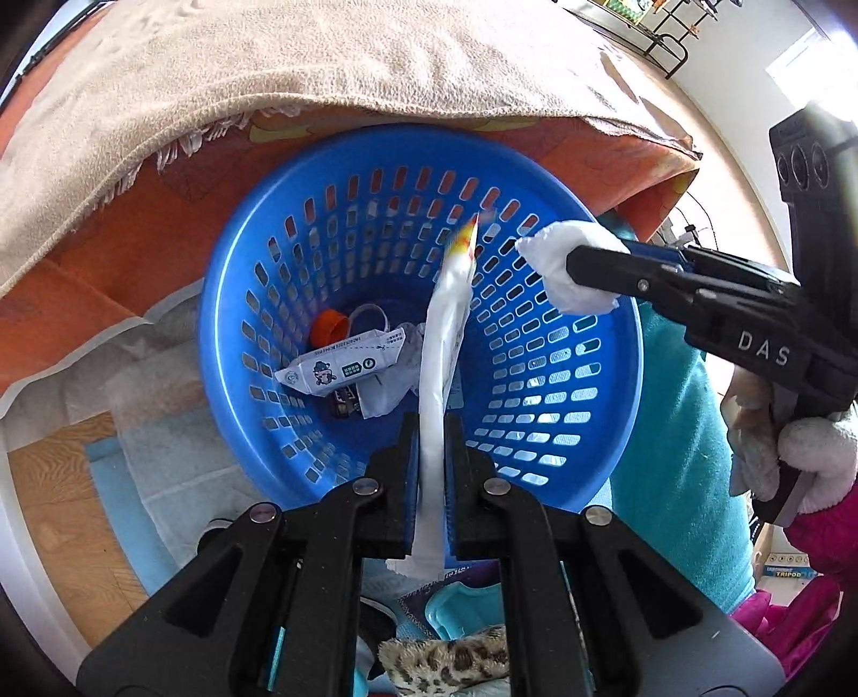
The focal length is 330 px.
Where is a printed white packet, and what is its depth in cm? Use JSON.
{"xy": [344, 366], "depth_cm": 23.3}
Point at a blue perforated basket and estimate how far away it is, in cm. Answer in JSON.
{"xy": [235, 343], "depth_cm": 14.1}
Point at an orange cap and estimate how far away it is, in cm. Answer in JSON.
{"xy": [328, 324], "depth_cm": 34.4}
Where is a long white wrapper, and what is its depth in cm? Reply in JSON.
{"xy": [445, 349], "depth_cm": 13.2}
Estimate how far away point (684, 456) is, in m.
0.226
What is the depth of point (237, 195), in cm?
15.3
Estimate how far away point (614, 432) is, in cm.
16.3
